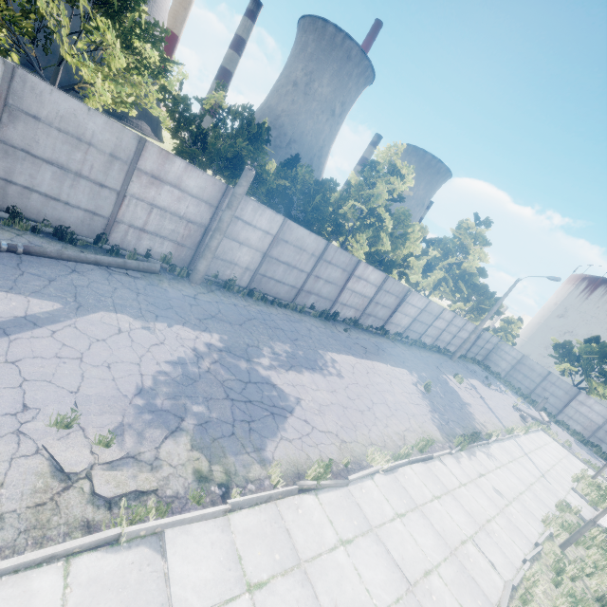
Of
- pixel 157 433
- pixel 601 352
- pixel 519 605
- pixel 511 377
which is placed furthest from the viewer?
pixel 511 377

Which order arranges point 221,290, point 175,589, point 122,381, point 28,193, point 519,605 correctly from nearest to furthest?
1. point 175,589
2. point 122,381
3. point 519,605
4. point 28,193
5. point 221,290

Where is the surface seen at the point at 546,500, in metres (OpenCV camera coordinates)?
(9.57, 7.74, 11.94)

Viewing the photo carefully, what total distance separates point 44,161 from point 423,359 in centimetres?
2213

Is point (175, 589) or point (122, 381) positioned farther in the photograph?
point (122, 381)

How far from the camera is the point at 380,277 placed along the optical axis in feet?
62.2

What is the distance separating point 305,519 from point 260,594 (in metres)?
1.48

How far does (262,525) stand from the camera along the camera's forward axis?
4855mm

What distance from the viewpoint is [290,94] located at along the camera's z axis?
77875 mm

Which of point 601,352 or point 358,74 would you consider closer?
point 601,352

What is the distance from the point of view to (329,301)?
1764 centimetres

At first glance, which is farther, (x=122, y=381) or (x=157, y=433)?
(x=122, y=381)

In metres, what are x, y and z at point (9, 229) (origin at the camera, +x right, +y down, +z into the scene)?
(-7.87, -2.00, 8.13)

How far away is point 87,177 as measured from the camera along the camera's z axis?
917 centimetres

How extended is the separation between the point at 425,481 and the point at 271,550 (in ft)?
18.4

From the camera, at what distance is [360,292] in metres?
18.7

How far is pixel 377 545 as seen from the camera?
5734mm

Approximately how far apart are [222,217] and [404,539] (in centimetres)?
1039

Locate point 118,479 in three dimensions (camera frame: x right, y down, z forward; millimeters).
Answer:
(-2613, 2480, 4277)

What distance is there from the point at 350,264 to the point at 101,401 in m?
13.9

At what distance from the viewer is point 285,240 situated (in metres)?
13.9

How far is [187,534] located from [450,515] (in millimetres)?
6815

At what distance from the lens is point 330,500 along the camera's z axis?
6.06 metres
